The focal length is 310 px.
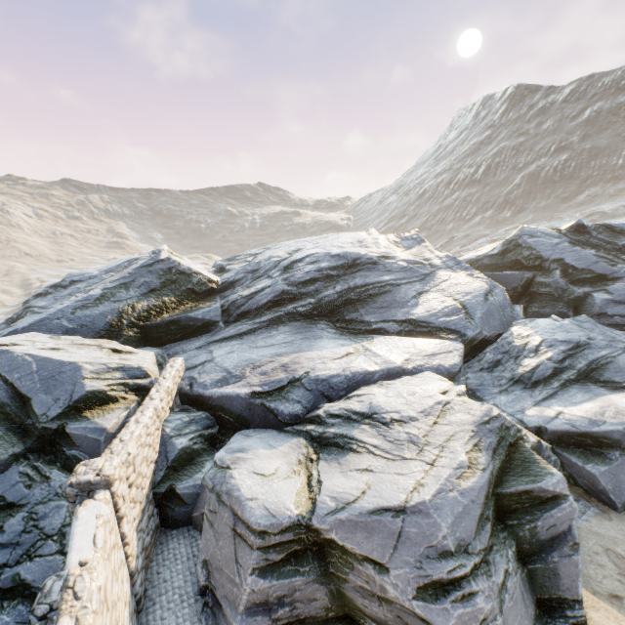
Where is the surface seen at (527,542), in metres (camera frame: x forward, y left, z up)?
(5.64, -3.88, -4.15)

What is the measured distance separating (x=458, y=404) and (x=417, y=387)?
48.9 inches

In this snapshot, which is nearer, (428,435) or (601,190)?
(428,435)

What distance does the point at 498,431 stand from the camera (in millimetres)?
6336

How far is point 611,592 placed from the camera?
628 centimetres

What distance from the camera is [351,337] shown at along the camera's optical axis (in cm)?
1255

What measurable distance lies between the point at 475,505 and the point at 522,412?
619 centimetres

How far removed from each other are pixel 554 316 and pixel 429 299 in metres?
5.22

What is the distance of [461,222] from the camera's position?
77.2 metres

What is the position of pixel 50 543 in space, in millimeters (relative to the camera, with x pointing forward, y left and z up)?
(6473, 5431, -4784)

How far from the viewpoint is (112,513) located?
17.8 ft

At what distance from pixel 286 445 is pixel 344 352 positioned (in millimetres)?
4064

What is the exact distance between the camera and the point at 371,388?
28.9 ft

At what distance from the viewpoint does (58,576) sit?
19.1 ft

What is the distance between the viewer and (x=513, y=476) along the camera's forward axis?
237 inches

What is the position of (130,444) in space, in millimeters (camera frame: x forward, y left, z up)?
(6699, 3904, -2837)

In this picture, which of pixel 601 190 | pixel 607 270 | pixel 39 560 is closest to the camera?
pixel 39 560

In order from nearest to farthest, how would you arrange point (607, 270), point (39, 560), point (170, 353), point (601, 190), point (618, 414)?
point (39, 560), point (618, 414), point (170, 353), point (607, 270), point (601, 190)

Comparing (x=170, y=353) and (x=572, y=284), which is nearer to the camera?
(x=170, y=353)

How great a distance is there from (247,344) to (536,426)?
1003 centimetres

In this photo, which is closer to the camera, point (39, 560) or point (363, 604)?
point (363, 604)

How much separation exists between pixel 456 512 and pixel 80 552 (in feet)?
18.2

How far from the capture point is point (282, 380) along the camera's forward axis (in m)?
9.48
